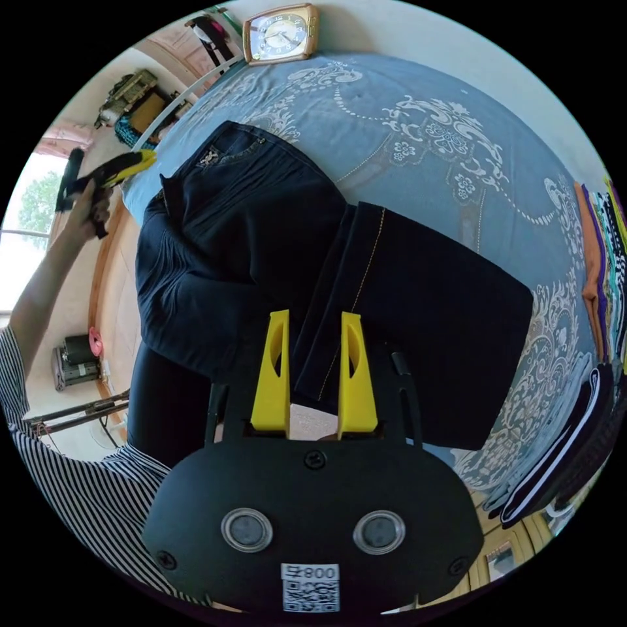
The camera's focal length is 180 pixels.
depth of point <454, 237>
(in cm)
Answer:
around 23.0 cm
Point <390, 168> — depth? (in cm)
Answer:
around 24.1 cm
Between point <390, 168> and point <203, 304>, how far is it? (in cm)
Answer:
around 40.5 cm
